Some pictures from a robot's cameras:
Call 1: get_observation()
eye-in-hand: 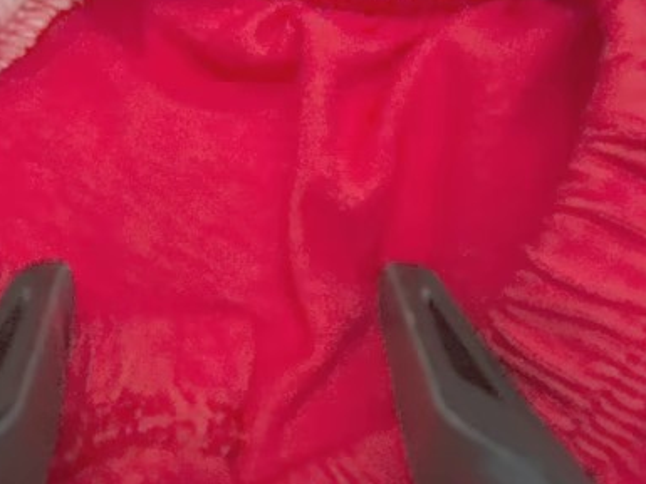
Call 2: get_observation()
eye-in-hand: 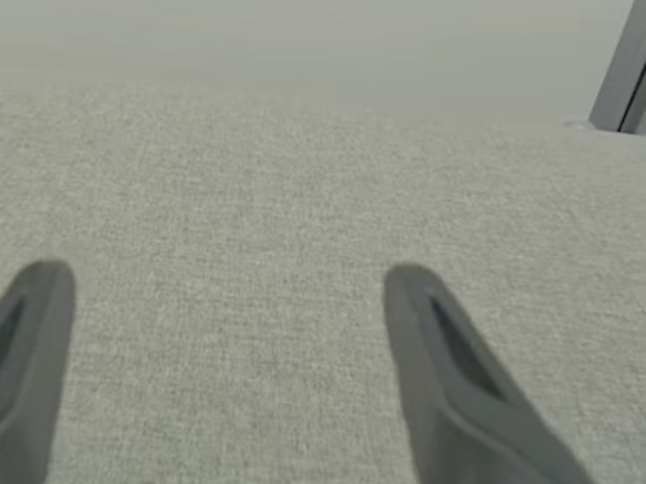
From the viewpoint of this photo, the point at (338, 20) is 68 cm away.
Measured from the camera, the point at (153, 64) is 70 cm away.
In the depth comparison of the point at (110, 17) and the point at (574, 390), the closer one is the point at (574, 390).
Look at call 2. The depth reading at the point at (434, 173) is 35 cm.
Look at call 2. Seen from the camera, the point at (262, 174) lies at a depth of 33 cm.
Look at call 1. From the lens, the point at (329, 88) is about 13 cm away.
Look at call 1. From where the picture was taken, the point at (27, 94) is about 13 cm away.
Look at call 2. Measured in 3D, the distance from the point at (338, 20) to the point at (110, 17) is 19 cm.
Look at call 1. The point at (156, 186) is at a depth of 13 cm.
